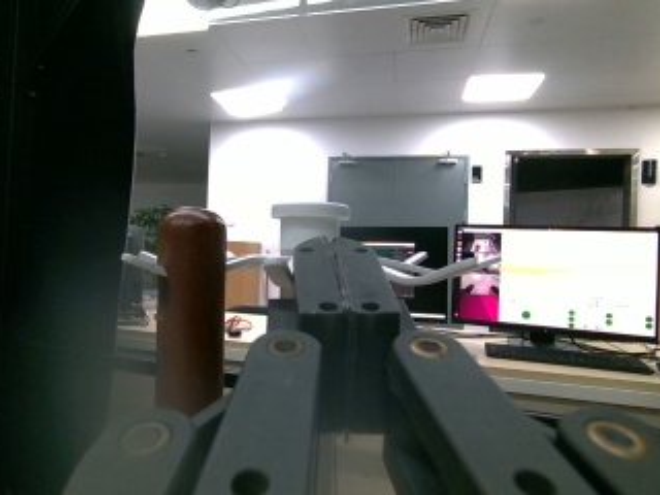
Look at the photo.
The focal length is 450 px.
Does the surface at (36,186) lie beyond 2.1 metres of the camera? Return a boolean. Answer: False
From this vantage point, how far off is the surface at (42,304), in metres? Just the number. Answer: 1.23
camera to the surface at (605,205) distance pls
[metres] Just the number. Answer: 3.98
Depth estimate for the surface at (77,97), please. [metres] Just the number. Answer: 1.25
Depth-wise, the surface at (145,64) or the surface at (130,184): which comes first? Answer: surface at (130,184)
